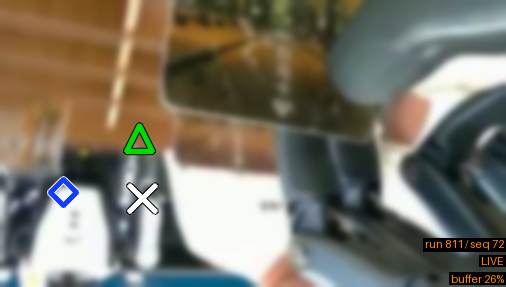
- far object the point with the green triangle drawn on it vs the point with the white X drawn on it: The point with the white X drawn on it.
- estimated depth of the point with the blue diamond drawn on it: 6.2 feet.
